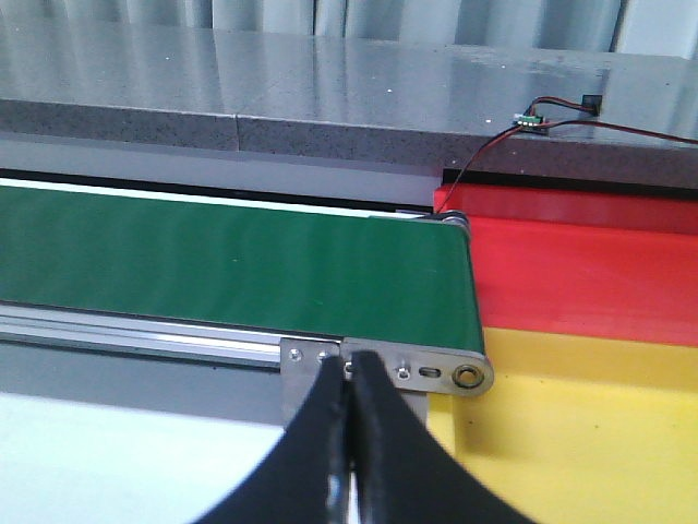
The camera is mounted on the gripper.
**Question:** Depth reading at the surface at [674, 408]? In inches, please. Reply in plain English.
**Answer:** Depth: 13.6 inches.

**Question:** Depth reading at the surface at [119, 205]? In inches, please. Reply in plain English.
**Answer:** Depth: 16.6 inches.

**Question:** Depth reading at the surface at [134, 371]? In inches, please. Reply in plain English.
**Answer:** Depth: 13.7 inches.

